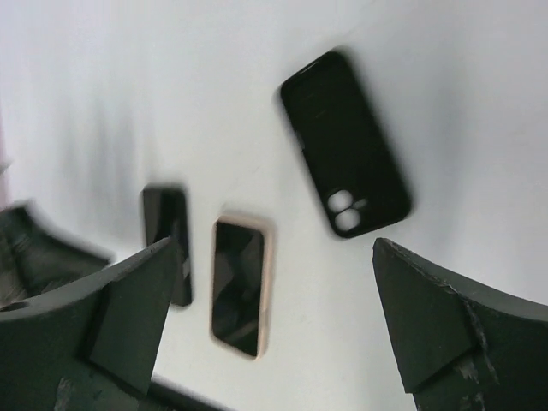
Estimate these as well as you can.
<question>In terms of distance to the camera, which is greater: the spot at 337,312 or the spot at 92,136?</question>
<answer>the spot at 92,136</answer>
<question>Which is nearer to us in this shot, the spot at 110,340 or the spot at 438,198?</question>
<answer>the spot at 110,340</answer>
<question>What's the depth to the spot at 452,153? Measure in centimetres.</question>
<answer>24.3 cm</answer>
